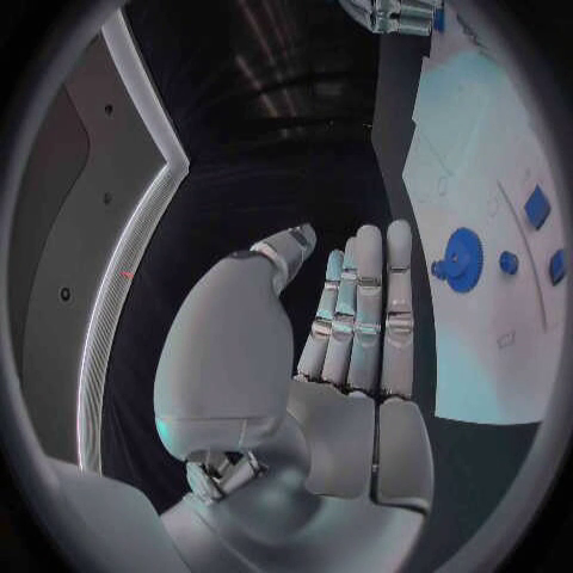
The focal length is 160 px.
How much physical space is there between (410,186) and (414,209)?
5.6 centimetres

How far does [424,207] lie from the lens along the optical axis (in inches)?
9.06

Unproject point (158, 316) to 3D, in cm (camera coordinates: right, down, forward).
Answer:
(-57.9, 10.2, 58.0)

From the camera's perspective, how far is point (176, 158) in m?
1.031

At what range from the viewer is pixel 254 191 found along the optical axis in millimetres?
698

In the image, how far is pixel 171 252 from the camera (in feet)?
2.341

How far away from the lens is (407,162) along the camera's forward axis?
0.286 m

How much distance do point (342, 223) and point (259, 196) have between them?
0.376 m

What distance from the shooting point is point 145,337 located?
55.2 cm

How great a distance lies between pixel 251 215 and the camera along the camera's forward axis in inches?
25.48

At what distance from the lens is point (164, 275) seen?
66.4cm

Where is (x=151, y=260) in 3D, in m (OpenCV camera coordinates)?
(-0.795, -0.127, 0.734)

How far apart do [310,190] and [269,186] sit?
0.198m

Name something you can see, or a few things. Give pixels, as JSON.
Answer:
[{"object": "task board", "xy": [478, 178]}]

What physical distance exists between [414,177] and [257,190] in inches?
24.73
